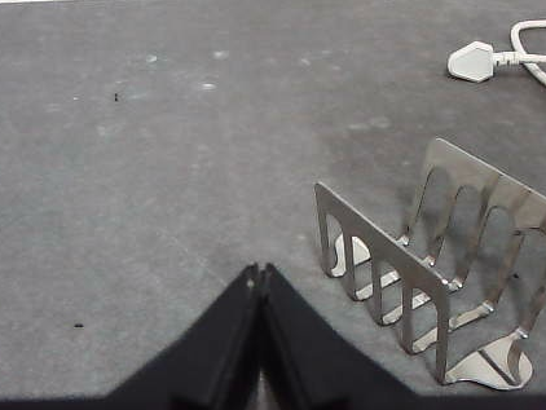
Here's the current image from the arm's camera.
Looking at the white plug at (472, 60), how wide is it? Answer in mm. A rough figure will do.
Close to 38 mm.
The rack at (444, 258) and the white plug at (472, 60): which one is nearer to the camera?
That would be the rack.
